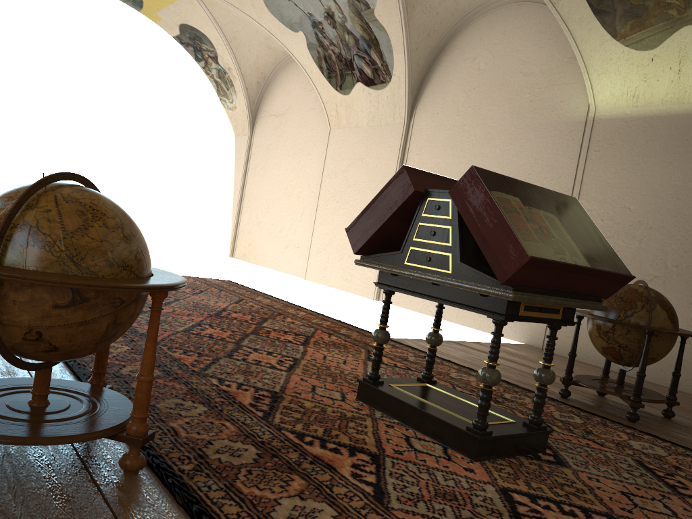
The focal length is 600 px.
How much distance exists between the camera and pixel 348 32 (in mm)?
13937

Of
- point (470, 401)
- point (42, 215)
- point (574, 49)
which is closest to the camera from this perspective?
point (42, 215)

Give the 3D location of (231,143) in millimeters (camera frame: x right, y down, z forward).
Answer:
(-4055, -4527, 21209)

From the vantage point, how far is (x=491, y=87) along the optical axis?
12084 millimetres

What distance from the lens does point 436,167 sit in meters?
13.1

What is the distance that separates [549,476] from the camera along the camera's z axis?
13.0ft

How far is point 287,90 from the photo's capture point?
733 inches

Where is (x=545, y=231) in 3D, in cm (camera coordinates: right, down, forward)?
(132, -26, 396)

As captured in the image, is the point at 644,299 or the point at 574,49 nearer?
the point at 644,299

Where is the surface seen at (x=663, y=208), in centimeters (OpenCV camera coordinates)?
(480, -95, 904)

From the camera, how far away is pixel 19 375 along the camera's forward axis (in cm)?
424

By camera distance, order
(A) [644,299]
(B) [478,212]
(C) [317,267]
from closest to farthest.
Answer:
(B) [478,212]
(A) [644,299]
(C) [317,267]

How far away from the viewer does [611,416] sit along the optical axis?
6.17 meters

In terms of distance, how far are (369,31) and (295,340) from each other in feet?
29.0

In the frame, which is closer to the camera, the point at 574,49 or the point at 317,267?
the point at 574,49

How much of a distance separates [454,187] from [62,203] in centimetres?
246

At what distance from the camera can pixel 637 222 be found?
30.6 ft

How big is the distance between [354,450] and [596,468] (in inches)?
71.7

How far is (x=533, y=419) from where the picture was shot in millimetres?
4430

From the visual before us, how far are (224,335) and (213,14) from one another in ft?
43.5

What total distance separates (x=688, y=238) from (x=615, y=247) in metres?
1.10

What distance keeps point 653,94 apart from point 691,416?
5.09 metres

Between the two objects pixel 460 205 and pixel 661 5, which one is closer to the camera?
pixel 460 205
